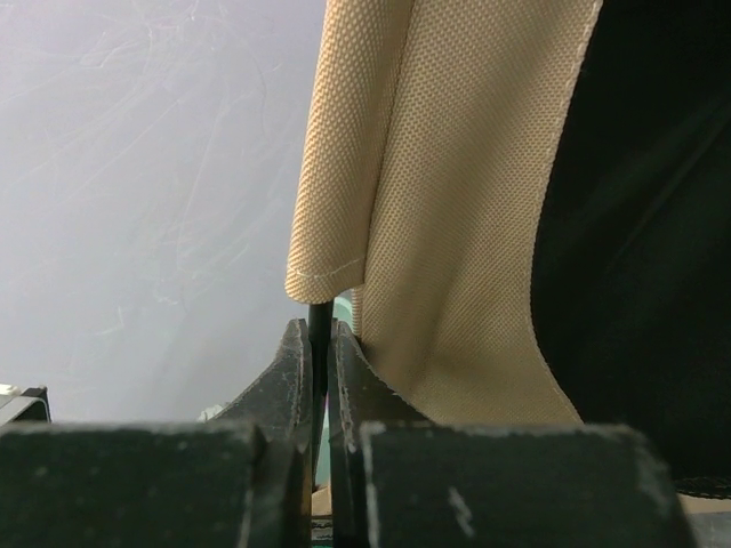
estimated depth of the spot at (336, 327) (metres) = 0.131
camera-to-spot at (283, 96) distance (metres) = 0.631
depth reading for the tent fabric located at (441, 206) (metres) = 0.117
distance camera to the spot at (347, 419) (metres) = 0.079
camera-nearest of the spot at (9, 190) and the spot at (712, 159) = spot at (712, 159)
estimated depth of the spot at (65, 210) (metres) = 0.507
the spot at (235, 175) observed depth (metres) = 0.612
